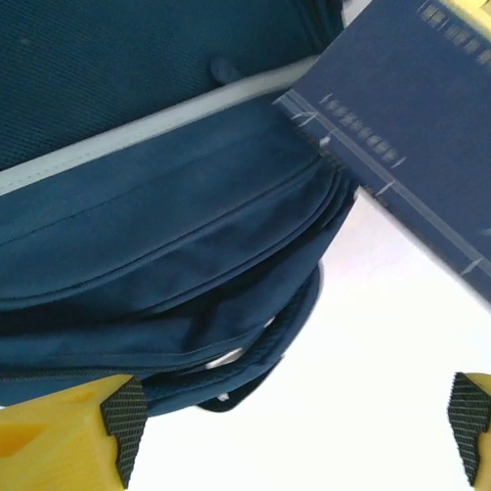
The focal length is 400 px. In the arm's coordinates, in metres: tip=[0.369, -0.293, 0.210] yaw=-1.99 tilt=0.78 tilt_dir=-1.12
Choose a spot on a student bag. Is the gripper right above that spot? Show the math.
Student bag: at (118, 235)
Spot straight below the gripper: (160, 342)
Error right in the picture ≈ -0.023 m
Error up in the picture ≈ 0.052 m
Picture right, in the arm's axes = (cos(yaw), sin(yaw)) = (cos(-1.99), sin(-1.99)) = (-0.407, -0.913)
Picture up, in the arm's axes = (-sin(yaw), cos(yaw)) = (0.913, -0.407)
Move = error right · picture right + error up · picture up = -0.023 · (-0.407, -0.913) + 0.052 · (0.913, -0.407) = (0.057, 0.000) m
Goal = tip + move = (0.369, -0.293) + (0.057, 0.000) = (0.426, -0.293) m
Length of the move = √(0.057² + 0.000²) = 0.057 m
Lined up (within 0.02 m)? 0.057 ≥ 0.02, so no
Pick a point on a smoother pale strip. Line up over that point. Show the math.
Smoother pale strip: at (118, 143)
Spot straight below the gripper: (160, 342)
Error right in the picture ≈ -0.025 m
Error up in the picture ≈ 0.095 m
Picture right, in the arm's axes = (cos(yaw), sin(yaw)) = (cos(-1.99), sin(-1.99)) = (-0.407, -0.913)
Picture up, in the arm's axes = (-sin(yaw), cos(yaw)) = (0.913, -0.407)
Move = error right · picture right + error up · picture up = -0.025 · (-0.407, -0.913) + 0.095 · (0.913, -0.407) = (0.097, -0.016) m
Goal = tip + move = (0.369, -0.293) + (0.097, -0.016) = (0.466, -0.309) m
Length of the move = √(0.097² + (-0.016)²) = 0.098 m
Lined up to begin with (within 0.02 m)? 0.098 ≥ 0.02, so no
